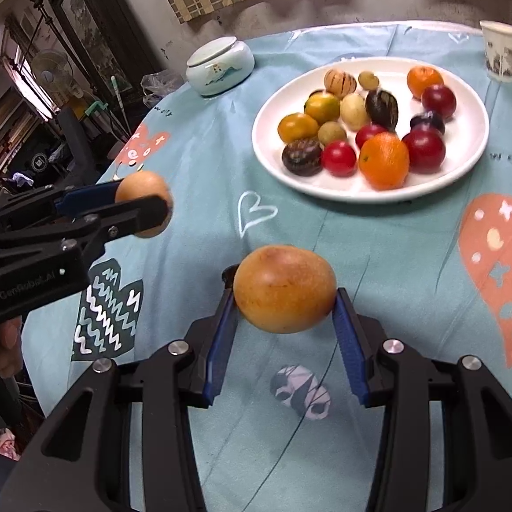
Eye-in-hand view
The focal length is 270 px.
**Question:** To place the plate located at (467,129) at the round tan fruit located at (284,286), would a person move it down or up in the picture?
**Answer:** Down.

**Question:** If the gripper picked up the round tan fruit located at (284,286), would it bring it closer to the camera or farther from the camera to place it at the plate located at (467,129)?
**Answer:** Farther.

**Question:** Relative to the round tan fruit located at (284,286), which way is the plate located at (467,129) in the photo: right or left?
**Answer:** Right.

**Question:** Is the round tan fruit located at (284,286) narrower than 7.8 cm or not? Answer yes or no.
**Answer:** Yes.

